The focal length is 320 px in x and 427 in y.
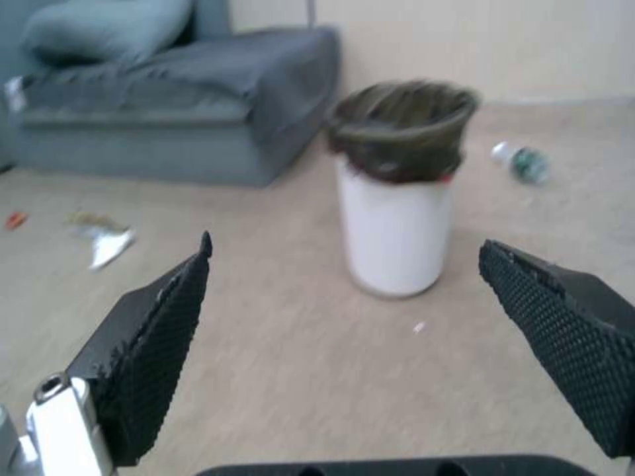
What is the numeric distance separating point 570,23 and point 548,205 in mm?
854

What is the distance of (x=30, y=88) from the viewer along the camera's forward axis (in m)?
1.320

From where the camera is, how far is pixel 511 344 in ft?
1.706

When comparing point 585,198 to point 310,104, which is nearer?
point 585,198

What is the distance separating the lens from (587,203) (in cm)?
80.8

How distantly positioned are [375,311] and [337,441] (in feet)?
0.727

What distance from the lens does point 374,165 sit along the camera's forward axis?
534 millimetres

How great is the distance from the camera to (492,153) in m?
1.061

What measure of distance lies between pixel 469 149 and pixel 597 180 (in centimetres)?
36.5

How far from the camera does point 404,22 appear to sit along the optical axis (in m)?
1.471

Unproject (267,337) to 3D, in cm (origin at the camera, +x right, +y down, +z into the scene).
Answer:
(-9.1, 13.1, 59.5)

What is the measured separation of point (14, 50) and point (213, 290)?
151.7cm

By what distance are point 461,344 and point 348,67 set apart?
4.489 ft

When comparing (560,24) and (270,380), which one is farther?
(560,24)

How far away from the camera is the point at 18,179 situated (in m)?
1.455

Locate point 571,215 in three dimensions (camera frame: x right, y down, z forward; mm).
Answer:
(616, -48, 776)

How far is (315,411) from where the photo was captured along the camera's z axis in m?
0.474

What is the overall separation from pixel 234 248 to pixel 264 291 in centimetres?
18.4

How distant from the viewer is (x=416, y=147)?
0.509 meters

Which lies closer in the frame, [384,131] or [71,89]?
[384,131]

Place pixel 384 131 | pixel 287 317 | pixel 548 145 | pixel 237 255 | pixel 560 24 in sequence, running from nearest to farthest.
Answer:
pixel 384 131, pixel 287 317, pixel 237 255, pixel 548 145, pixel 560 24

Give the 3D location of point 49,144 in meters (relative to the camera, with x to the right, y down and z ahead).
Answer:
(-1.206, -0.332, 1.443)

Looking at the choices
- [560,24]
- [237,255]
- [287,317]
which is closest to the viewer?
[287,317]
